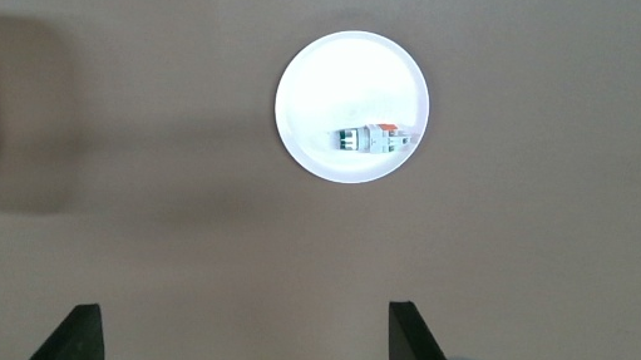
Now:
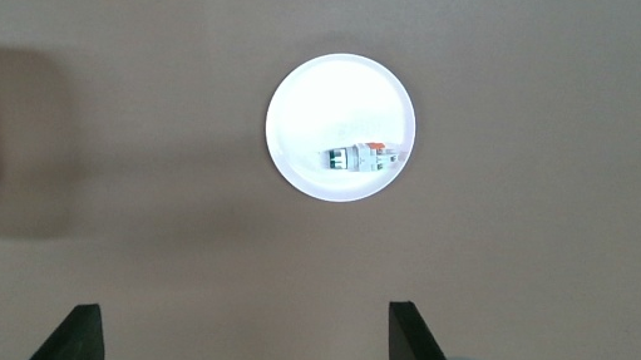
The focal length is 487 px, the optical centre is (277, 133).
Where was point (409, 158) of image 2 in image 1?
[421, 141]
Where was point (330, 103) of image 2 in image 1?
[342, 82]
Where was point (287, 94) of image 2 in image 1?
[299, 71]
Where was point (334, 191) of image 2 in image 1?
[343, 172]
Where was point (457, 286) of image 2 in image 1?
[463, 271]
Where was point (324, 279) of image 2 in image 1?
[329, 261]
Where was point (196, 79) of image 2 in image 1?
[204, 54]
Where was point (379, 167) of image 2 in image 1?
[390, 149]
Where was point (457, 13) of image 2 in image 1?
out of view
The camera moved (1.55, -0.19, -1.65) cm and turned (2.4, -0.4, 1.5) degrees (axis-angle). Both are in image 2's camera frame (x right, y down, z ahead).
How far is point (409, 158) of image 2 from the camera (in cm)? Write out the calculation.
In image 1: (421, 141)
Lens distortion: small
Corrected for the turn = (421, 141) rotated by (-2.4, 0.4, -1.5) degrees = (425, 158)
Parallax in x = 425 - 409 = 16 px
Pixels from centre = 425 - 277 = 148 px
Depth = (focal length * move right - pixels from centre * move ahead) / parallax = (487 * 1.55 - 148 * (-1.65)) / 16 = (754.85 - (-244.2)) / 16 = 999.05 / 16 = 62.4 cm
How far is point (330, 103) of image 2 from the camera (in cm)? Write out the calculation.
In image 1: (342, 82)
Lens distortion: small
Corrected for the turn = (342, 82) rotated by (-2.4, 0.4, -1.5) degrees = (344, 101)
Parallax in x = 344 - 330 = 14 px
Pixels from centre = 344 - 277 = 67 px
Depth = (focal length * move right - pixels from centre * move ahead) / parallax = (487 * 1.55 - 67 * (-1.65)) / 14 = (754.85 - (-110.55)) / 14 = 865.4 / 14 = 61.8 cm
